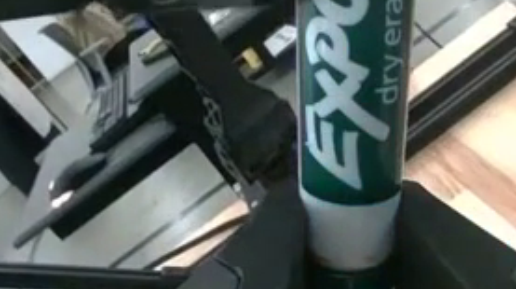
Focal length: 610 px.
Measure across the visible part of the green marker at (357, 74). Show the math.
Actual size ≈ 1.5 cm
Edges: (298, 74), (407, 74)
Size in pixels = 407 - 298 = 109 px
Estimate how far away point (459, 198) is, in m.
0.551
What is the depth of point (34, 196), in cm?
113.8
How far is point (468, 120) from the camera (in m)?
0.644
